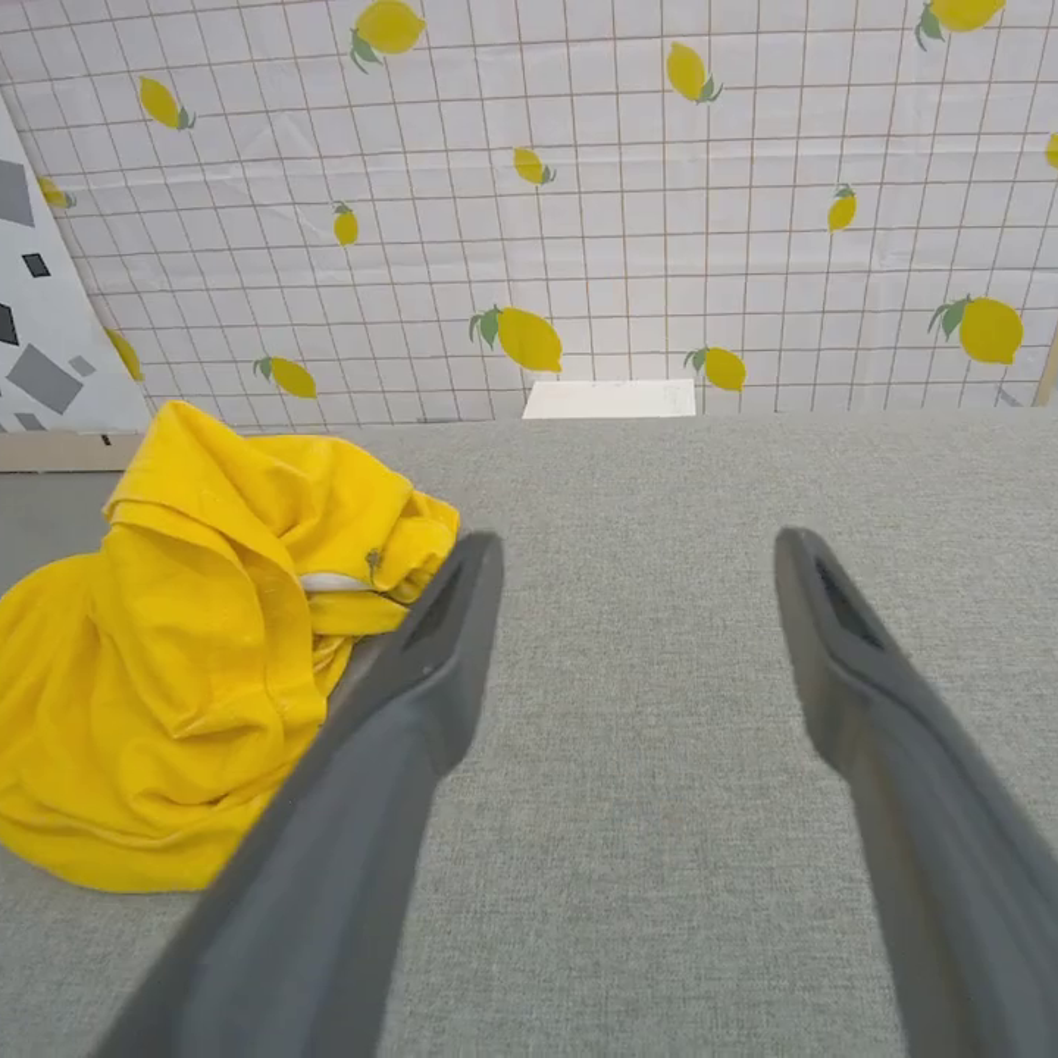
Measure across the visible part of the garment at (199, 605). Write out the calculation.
Physical size: about 17.1 cm
Endpoints: (19, 854), (322, 436)
Size in the image = sqrt((322 - 19)^2 + (854 - 436)^2) = 516 px
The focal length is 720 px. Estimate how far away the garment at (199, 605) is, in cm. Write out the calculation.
Depth = focal length * physical size / size in the image = 720 * 17.1 / 516 = 23.9 cm
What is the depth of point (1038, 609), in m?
0.288
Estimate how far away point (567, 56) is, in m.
0.758
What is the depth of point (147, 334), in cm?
97.3
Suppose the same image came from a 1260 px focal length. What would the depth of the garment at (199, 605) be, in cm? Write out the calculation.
Depth = focal length * physical size / size in the image = 1260 * 17.1 / 516 = 41.8 cm
